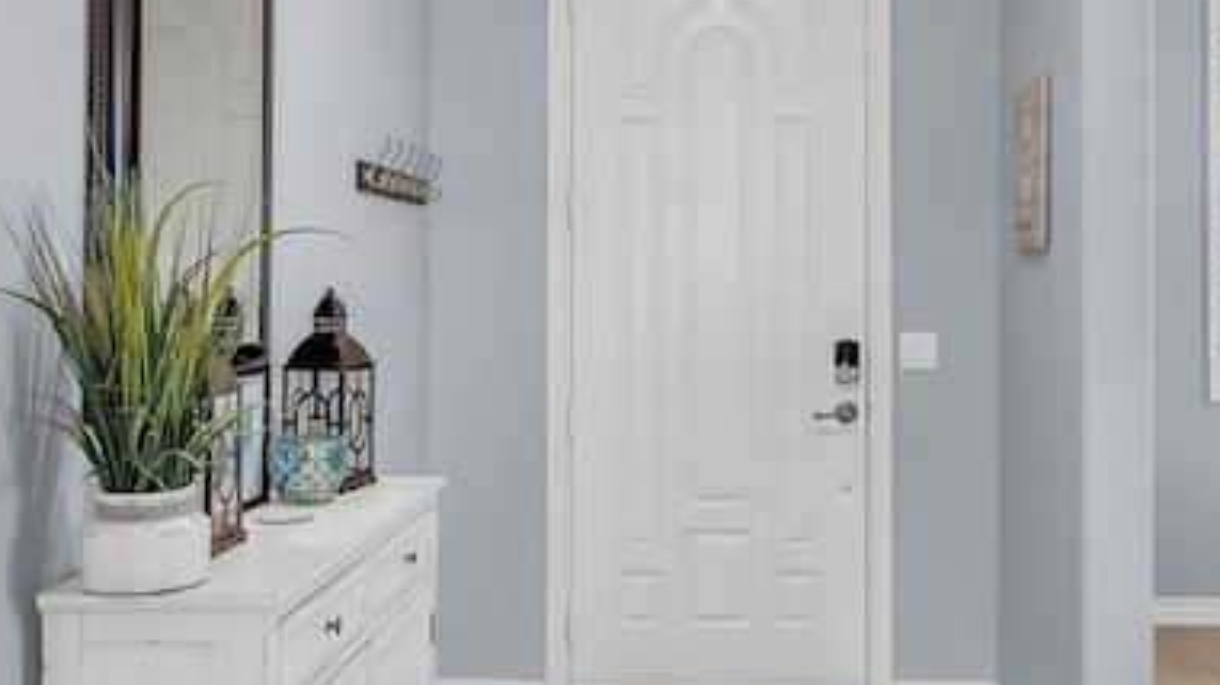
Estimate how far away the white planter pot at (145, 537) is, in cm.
146.1
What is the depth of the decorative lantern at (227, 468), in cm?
183.0
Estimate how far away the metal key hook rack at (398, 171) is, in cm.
327.0
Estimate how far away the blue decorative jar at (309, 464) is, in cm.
216.2
